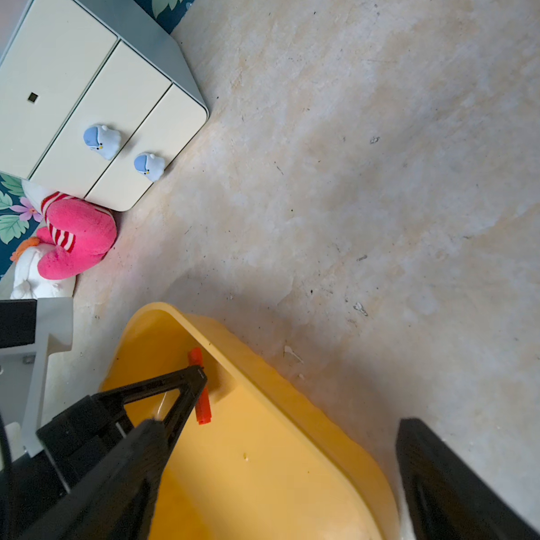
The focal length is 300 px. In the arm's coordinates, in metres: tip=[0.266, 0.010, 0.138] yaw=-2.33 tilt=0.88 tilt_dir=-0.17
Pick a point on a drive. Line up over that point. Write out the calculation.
Drive: pixel (203, 411)
Spot straight below the gripper: (382, 386)
Error right in the picture: about -0.132 m
Error up in the picture: about -0.025 m
Picture right, in the arm's axes = (cos(yaw), sin(yaw)) = (cos(-2.33), sin(-2.33)) = (-0.688, -0.725)
Picture up, in the arm's axes = (-sin(yaw), cos(yaw)) = (0.725, -0.688)
Move = error right * picture right + error up * picture up = -0.132 * (-0.688, -0.725) + (-0.025) * (0.725, -0.688) = (0.073, 0.113) m
Target = tip + move = (0.266, 0.010) + (0.073, 0.113) = (0.339, 0.123) m
Distance to move = sqrt(0.073^2 + 0.113^2) = 0.135 m
Lined up to begin with (within 0.02 m)? 0.135 >= 0.02, so no
